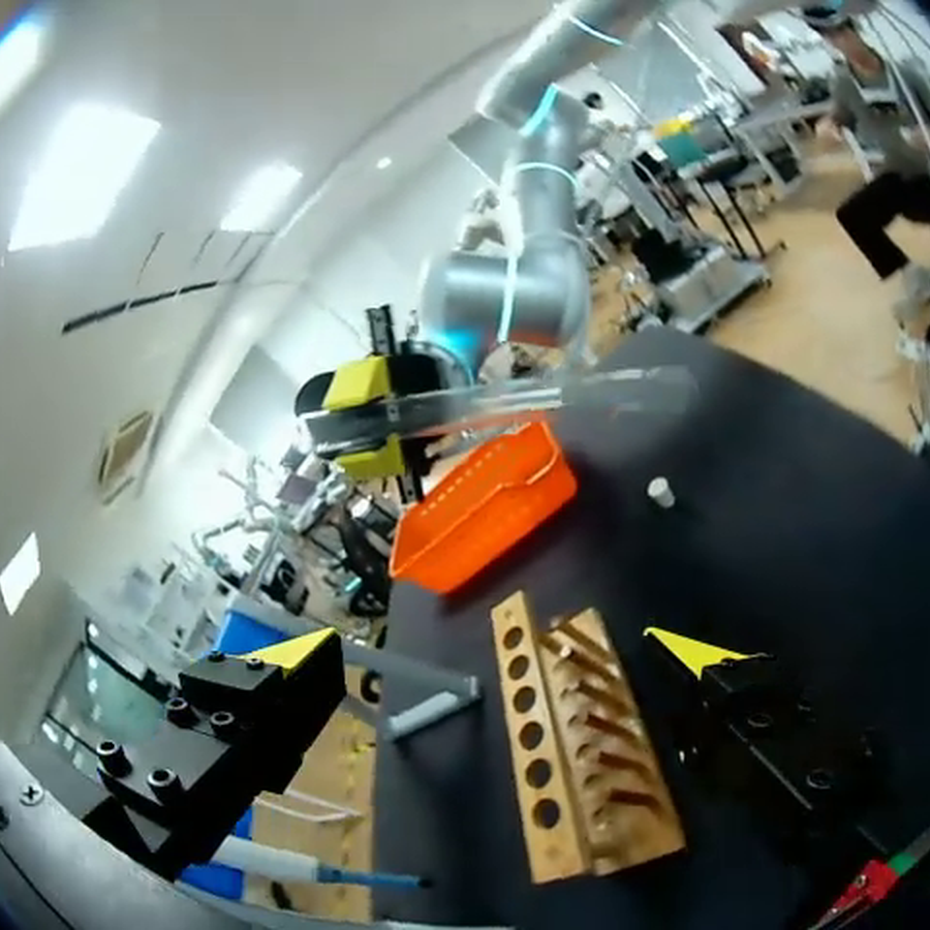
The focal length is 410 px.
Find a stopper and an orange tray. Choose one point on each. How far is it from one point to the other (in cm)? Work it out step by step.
Stopper: at (661, 495), depth ≈ 38.8 cm
Orange tray: at (479, 508), depth ≈ 50.7 cm
Offset across the image ≈ 18.5 cm
Depth offset = 50.7 − 38.8 = 11.9 cm
Total distance = √(offset across the image² + depth offset²) = √(18.5² + 11.9²) = 22.0 cm
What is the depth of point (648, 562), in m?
0.373
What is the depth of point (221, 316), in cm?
312.3
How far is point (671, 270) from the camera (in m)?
1.838
